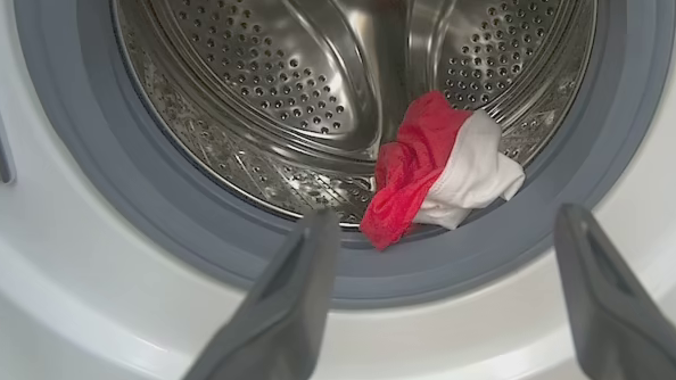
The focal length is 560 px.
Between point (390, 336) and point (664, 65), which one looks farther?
point (390, 336)

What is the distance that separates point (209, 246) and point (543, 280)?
217 mm

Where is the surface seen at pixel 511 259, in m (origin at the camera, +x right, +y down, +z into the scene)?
(0.113, 0.047, 0.356)

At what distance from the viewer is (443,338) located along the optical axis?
39.9 centimetres

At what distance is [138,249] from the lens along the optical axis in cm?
36.7

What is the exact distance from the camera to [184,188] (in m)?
0.38

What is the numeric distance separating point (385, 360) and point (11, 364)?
23.9cm

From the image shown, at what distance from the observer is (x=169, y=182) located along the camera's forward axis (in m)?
0.36

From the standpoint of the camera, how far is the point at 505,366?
39.4 cm

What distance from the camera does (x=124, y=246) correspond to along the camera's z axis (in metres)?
0.37

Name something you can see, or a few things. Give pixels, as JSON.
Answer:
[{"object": "grey ring", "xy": [443, 280]}]

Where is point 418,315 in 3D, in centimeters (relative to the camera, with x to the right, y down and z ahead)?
(5.6, 8.7, 38.9)

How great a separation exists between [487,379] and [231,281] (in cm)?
18.9

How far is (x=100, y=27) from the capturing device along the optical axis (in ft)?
1.01

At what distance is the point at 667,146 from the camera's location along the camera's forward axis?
306 millimetres

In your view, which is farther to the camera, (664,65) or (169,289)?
(169,289)

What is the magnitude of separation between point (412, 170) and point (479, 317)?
114 mm
